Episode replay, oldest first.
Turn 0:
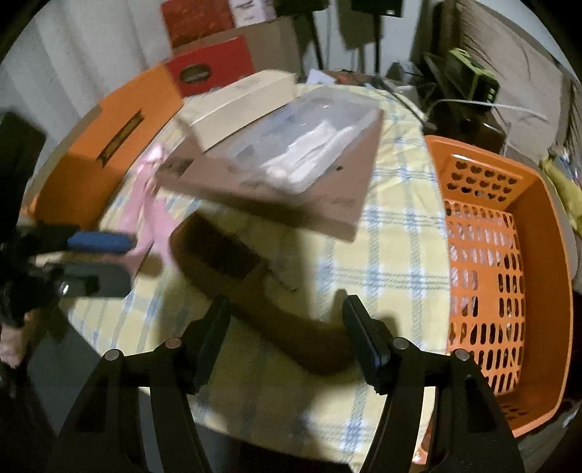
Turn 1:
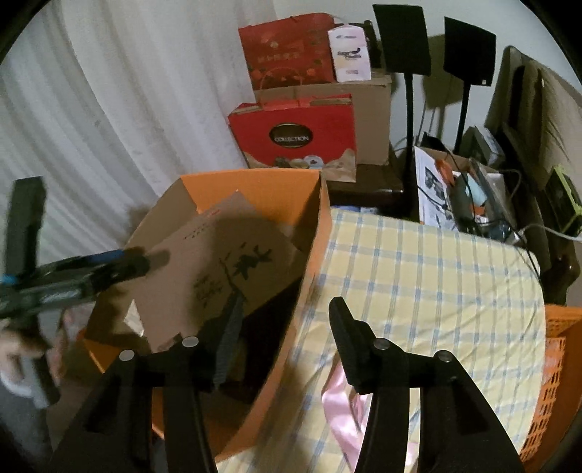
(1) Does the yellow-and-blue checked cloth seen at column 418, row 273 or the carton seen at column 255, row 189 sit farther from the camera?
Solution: carton
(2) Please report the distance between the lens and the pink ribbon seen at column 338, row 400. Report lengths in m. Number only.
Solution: 0.177
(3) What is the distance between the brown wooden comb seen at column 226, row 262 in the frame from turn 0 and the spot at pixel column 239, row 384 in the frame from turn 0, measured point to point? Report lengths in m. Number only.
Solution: 0.078
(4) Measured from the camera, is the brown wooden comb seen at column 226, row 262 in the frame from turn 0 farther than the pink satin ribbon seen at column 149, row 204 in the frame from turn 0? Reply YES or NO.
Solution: NO.
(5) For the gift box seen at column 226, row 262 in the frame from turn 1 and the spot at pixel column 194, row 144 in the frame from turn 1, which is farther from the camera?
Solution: spot at pixel column 194, row 144 in the frame from turn 1
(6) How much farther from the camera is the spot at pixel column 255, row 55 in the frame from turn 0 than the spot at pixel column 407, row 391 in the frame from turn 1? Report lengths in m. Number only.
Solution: 0.457
